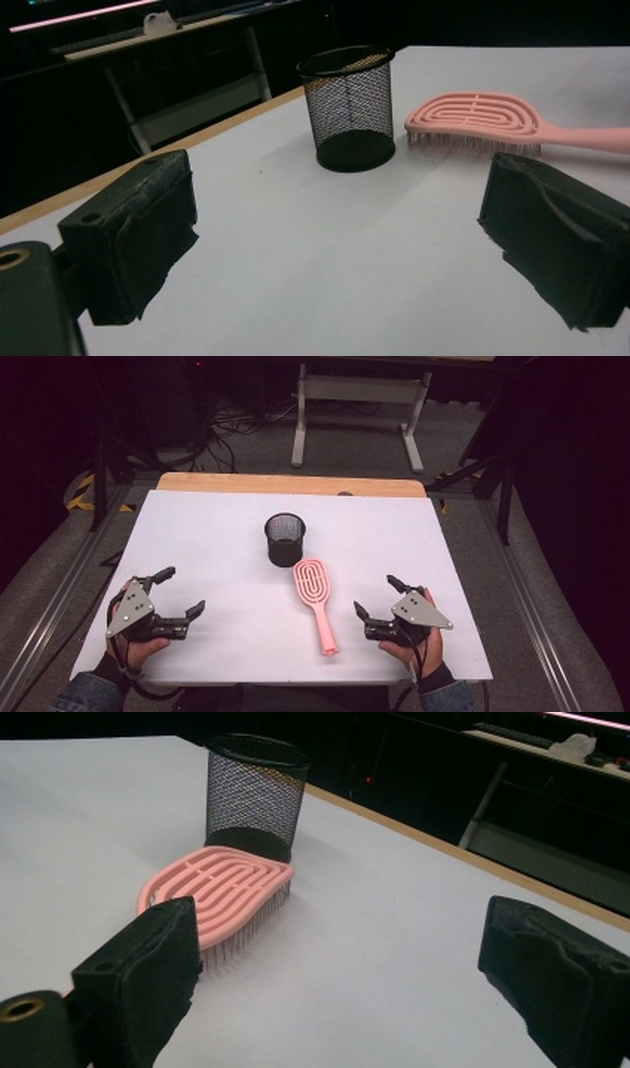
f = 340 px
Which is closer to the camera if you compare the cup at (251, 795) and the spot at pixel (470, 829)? the cup at (251, 795)
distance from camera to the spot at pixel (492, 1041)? 20.4 cm
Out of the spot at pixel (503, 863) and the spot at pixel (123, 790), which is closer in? the spot at pixel (123, 790)
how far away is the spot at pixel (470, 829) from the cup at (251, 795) 157.3 cm
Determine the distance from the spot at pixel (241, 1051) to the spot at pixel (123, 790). 35.0 cm
